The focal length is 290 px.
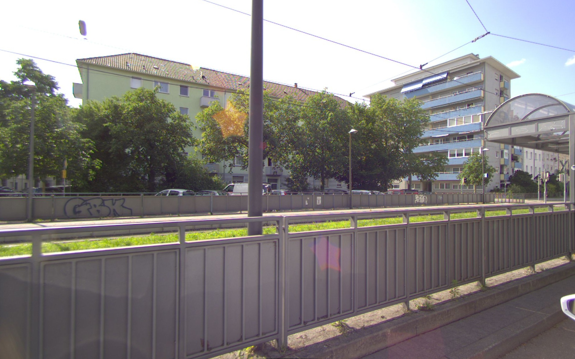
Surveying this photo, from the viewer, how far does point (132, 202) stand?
1180 cm

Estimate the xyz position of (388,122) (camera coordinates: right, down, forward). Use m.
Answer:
(12.41, -7.12, 36.89)

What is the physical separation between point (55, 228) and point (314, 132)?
22.7 meters

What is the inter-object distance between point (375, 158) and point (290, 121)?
11.6m

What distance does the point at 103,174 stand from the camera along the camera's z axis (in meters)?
22.4

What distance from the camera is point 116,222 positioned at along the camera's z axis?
369 inches

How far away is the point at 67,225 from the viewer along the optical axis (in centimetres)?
874

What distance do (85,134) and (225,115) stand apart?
10.4 meters

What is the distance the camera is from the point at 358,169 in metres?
31.6

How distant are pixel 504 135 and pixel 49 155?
66.6ft

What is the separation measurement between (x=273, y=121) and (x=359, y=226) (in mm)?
16859

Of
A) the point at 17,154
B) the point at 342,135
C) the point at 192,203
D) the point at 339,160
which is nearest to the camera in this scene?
the point at 192,203

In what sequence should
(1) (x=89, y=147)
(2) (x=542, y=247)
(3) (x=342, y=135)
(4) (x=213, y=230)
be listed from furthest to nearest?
(3) (x=342, y=135) → (1) (x=89, y=147) → (4) (x=213, y=230) → (2) (x=542, y=247)

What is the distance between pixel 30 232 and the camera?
8.34 meters

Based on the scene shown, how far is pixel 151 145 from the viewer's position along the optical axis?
2431cm

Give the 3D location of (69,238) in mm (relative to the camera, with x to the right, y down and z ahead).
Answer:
(-6290, 1554, 8424)

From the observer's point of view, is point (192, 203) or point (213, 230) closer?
point (213, 230)

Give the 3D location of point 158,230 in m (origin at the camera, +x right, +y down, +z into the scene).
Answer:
(-4.42, 1.57, 9.91)

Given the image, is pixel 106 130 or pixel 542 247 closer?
pixel 542 247

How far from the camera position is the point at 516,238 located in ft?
13.9

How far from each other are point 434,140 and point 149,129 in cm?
5067

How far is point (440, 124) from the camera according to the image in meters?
56.2

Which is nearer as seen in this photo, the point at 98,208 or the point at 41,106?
the point at 98,208
